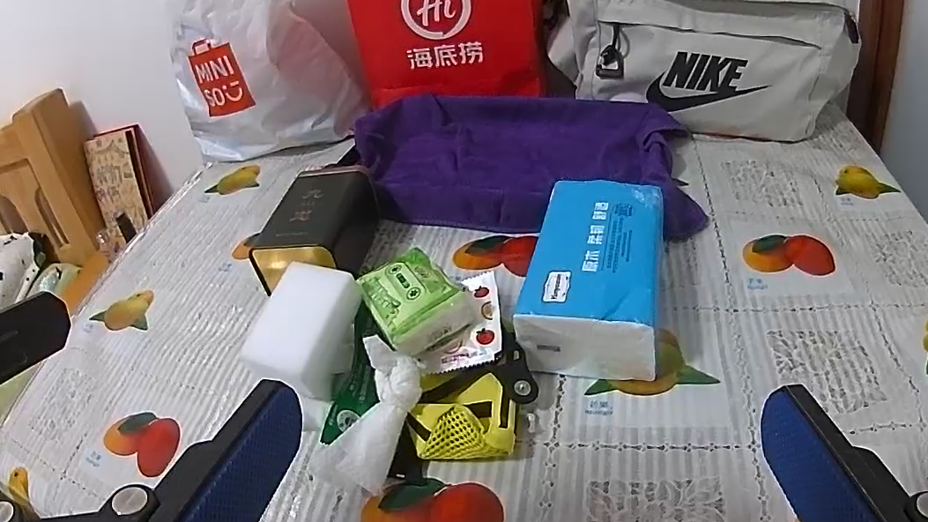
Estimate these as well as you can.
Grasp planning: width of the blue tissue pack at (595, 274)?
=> 8.7 cm
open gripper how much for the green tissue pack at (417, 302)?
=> 5.6 cm
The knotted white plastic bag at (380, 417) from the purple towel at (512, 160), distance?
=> 35.3 cm
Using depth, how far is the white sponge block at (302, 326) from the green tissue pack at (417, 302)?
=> 7.3 cm
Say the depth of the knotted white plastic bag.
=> 29.5 cm
